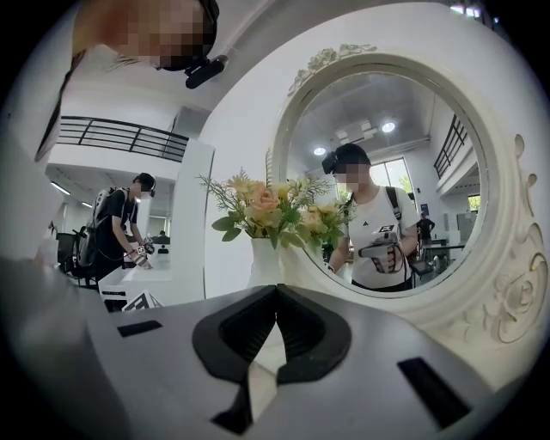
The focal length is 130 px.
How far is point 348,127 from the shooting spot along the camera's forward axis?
0.267 m

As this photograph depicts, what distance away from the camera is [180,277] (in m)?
0.773

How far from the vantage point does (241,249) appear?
1.685ft

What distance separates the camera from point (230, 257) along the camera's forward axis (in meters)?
0.587

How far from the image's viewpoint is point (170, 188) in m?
2.870

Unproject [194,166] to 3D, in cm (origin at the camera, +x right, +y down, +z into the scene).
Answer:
(-66.7, -44.8, 92.7)

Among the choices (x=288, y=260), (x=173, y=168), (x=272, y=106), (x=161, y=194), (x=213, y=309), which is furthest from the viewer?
(x=161, y=194)

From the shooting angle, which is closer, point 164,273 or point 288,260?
point 288,260

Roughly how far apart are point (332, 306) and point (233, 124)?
3.722 ft

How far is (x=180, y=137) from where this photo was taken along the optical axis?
8.692 feet

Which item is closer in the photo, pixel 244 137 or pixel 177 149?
pixel 244 137

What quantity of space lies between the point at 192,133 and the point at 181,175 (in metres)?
3.924

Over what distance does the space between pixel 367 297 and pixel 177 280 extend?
3.547 feet

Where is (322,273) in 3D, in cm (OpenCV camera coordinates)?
(9.5, 10.7, 24.3)

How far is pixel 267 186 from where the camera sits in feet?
0.624

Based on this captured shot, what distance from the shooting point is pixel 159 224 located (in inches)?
116.81

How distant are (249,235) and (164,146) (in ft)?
13.320
